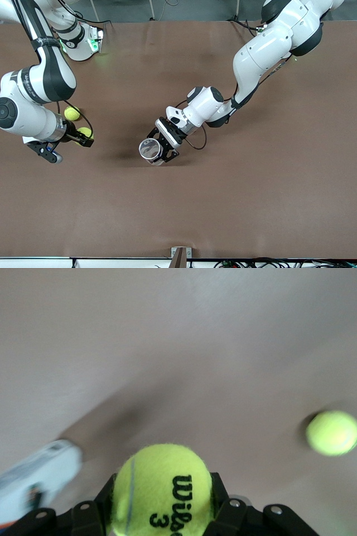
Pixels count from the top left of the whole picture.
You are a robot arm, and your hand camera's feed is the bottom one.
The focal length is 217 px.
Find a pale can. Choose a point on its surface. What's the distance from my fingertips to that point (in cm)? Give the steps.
Where the fingertips would meet: pixel (165, 481), depth ≈ 16.4 cm
Pale can: pixel (35, 483), depth ≈ 28.6 cm
Forward = object depth - fingertip depth = 28.6 - 16.4 = 12.2 cm
Right of the fingertips ≈ -18.2 cm
Down from the fingertips ≈ 4.8 cm
Distance = √(forward² + right² + down²) = √(12.2² + (-18.2)² + 4.8²) = 22.4 cm
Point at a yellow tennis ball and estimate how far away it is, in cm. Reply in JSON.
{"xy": [161, 491], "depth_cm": 11.4}
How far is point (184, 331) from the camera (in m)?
0.323
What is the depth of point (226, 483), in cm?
41.1
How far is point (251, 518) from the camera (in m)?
0.106
